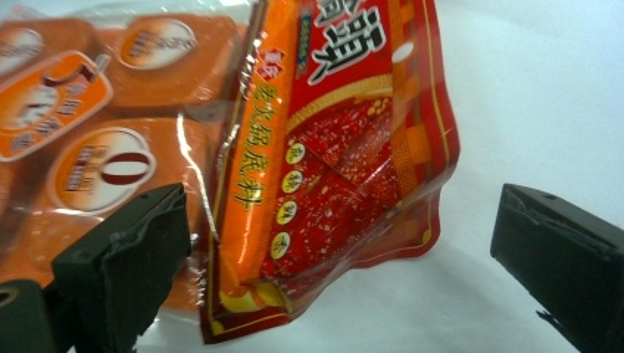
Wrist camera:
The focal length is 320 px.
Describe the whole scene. A shiny red and orange packet with Chinese writing lies next to a clear package of orange items with round labels. Both rest on a plain white surface. Two dark gripper fingers reach in from the left and right edges of the photo.
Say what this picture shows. The picture shows a red packet and a clear package of orange items on a white surface, with dark gripper fingers on either side.
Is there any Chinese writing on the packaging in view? Yes, there are Chinese characters printed on the packaging.
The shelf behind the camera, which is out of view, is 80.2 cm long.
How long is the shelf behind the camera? 80.2 cm long.
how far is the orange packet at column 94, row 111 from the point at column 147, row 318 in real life 9.7 cm
